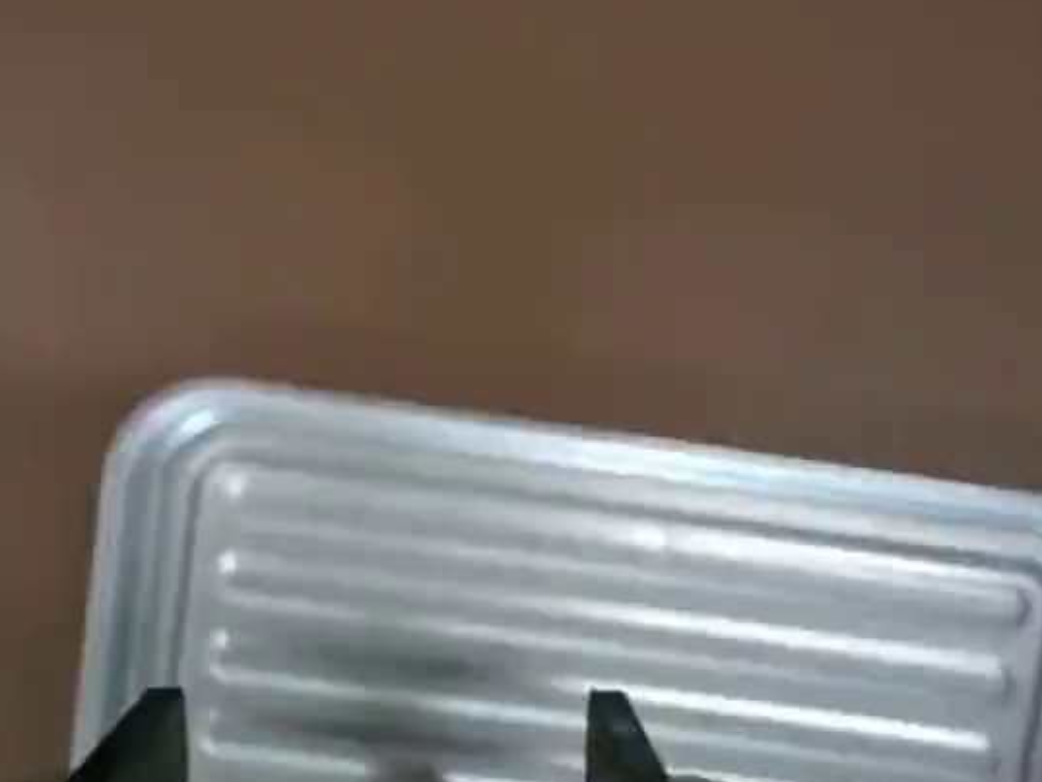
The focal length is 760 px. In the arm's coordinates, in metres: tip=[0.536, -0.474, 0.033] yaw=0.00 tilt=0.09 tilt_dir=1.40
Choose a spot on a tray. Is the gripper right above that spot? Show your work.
Tray: pixel (385, 596)
Going straight down, the gripper lands at: (398, 654)
Gap right in the image ~ -0.003 m
Gap up in the image ~ 0.015 m
Image right, in the arm's axes = (cos(yaw), sin(yaw)) = (cos(0.00), sin(0.00)) = (1.000, 0.000)
Image up, in the arm's axes = (-sin(yaw), cos(yaw)) = (0.000, 1.000)
Move = gap right * image right + gap up * image up = -0.003 * (1.000, 0.000) + 0.015 * (0.000, 1.000) = (-0.003, 0.015) m
Target = tip + move = (0.536, -0.474) + (-0.003, 0.015) = (0.533, -0.459) m
Distance to move = sqrt((-0.003)**2 + 0.015**2) = 0.015 m
Lined up (within 0.02 m)? 0.015 < 0.02, so yes
